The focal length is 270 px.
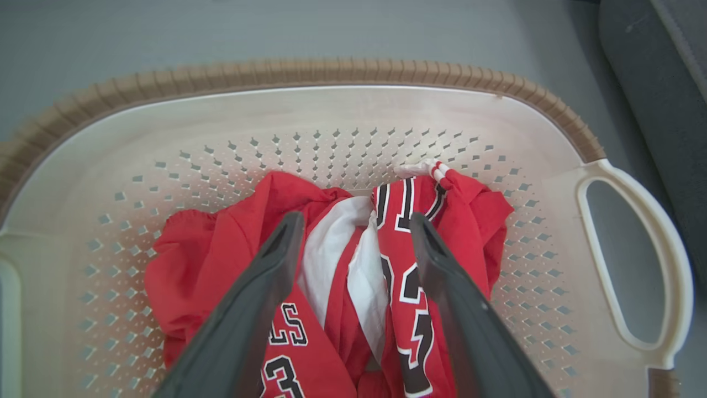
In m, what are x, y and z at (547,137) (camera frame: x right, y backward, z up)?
(0.120, -0.164, 0.046)

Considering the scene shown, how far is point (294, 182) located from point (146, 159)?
0.098m

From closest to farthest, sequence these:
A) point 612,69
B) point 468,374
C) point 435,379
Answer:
point 468,374, point 435,379, point 612,69

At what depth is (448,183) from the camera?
18.6cm

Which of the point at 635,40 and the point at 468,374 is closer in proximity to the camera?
the point at 468,374

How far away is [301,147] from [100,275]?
0.127 metres

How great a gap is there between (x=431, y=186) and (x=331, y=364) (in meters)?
0.140

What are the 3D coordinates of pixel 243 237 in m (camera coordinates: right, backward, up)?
(-0.065, -0.155, -0.016)

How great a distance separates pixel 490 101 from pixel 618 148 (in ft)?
1.210

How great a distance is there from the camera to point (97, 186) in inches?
4.59

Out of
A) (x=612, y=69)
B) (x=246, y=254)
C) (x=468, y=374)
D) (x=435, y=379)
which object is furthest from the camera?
(x=612, y=69)

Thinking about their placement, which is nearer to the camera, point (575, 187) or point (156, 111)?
point (156, 111)

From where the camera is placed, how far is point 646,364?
13.5 centimetres

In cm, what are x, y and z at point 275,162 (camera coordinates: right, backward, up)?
(-5.5, -18.1, 3.3)

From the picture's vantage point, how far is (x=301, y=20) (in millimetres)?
294

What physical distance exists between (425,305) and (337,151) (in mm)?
122

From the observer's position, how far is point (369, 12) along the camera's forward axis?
31.6 cm

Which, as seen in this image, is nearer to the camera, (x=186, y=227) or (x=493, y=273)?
(x=186, y=227)

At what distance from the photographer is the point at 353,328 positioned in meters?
0.191

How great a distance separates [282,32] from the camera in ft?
0.935

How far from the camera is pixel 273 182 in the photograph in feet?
0.627

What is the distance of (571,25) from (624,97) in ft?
0.455

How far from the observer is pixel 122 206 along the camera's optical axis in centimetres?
13.4
